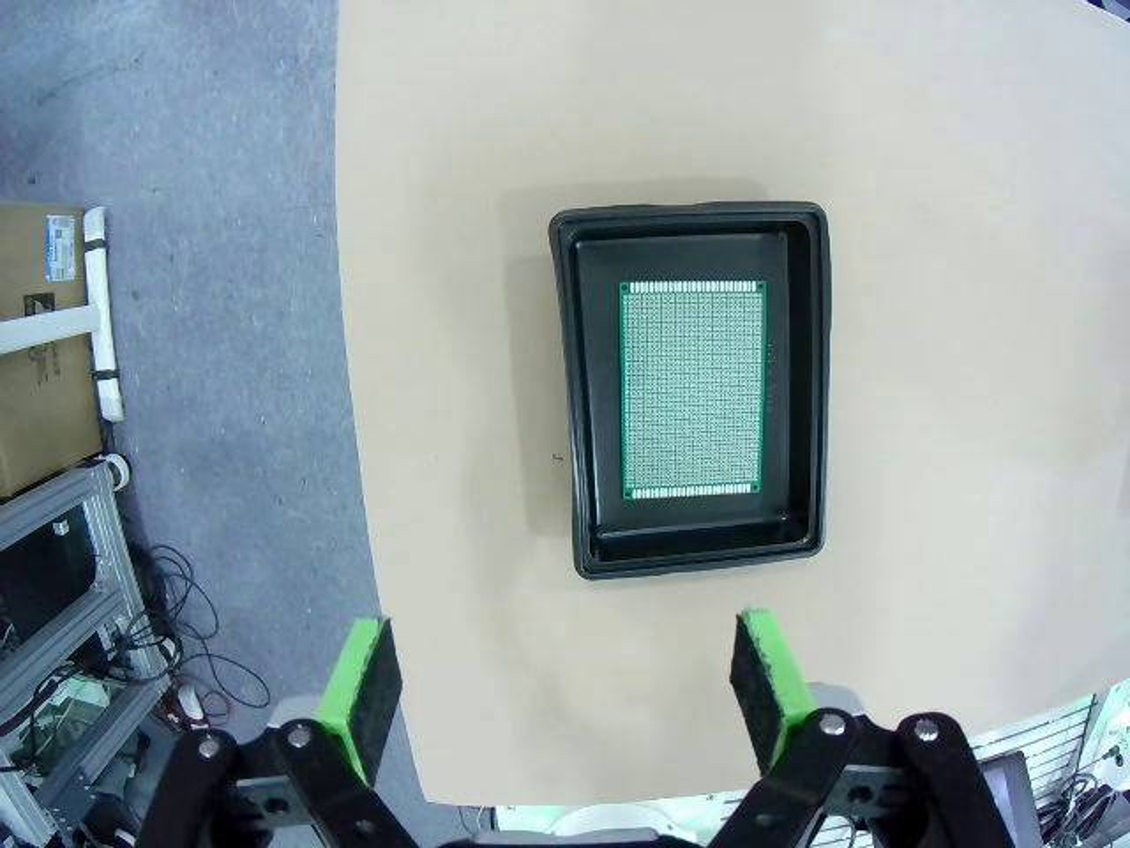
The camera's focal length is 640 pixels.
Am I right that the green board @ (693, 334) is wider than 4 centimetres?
yes
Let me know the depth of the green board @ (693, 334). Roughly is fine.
33 centimetres
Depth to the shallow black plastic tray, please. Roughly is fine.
32 centimetres
